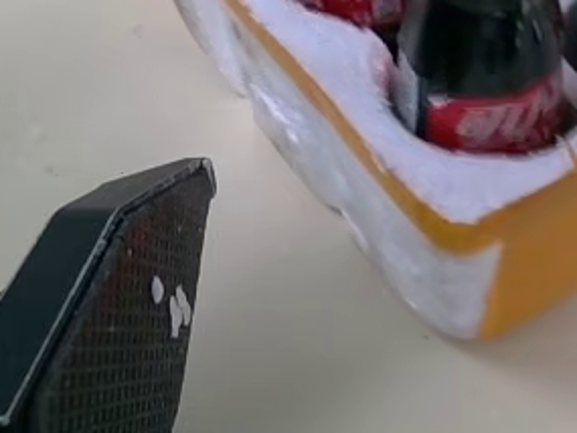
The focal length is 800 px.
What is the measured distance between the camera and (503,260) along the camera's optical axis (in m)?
0.225

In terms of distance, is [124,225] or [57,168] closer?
[124,225]

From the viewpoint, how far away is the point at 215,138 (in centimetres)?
34.9

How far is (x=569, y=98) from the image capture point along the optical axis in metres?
0.230

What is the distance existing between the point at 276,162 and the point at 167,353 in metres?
0.252

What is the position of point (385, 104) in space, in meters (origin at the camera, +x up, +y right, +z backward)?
(0.033, 0.028, -0.230)

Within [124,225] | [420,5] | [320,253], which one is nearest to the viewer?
[124,225]

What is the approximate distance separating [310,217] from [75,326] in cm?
25.1

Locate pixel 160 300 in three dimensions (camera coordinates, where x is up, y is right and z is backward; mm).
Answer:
(-8, -13, -84)

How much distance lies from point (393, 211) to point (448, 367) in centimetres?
7.3

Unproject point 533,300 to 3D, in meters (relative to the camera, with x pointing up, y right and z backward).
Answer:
(-0.028, 0.083, -0.266)

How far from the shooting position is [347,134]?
232 mm

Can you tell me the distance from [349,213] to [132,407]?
211mm

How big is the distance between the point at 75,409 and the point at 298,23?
0.200 m

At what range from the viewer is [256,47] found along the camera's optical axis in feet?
0.898

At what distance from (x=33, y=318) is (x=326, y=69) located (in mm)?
180

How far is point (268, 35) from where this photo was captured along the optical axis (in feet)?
0.830

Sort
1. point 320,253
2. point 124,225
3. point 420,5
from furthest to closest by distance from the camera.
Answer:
point 320,253 > point 420,5 > point 124,225

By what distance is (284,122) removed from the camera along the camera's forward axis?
300 millimetres

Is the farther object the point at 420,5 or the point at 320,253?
the point at 320,253

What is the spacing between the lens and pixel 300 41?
0.245 m

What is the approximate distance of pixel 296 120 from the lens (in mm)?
281

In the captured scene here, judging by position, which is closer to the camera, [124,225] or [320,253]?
[124,225]
